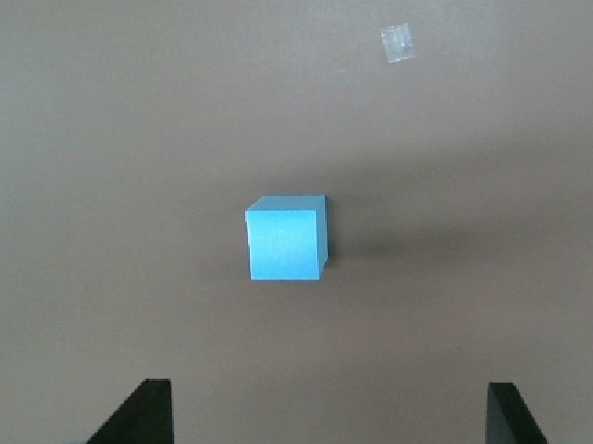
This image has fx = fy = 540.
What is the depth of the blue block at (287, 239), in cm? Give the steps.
Physical size ≈ 7.4 cm
Edge pixels: (286, 197), (289, 281)
Apparent size = √((289 − 286)² + (281 − 197)²) = 84 px
Depth = focal length × physical size ÷ apparent size = 540 × 7.4 ÷ 84 = 47.6 cm
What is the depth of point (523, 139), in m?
0.477
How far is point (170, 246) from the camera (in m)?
0.518
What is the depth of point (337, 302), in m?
0.523
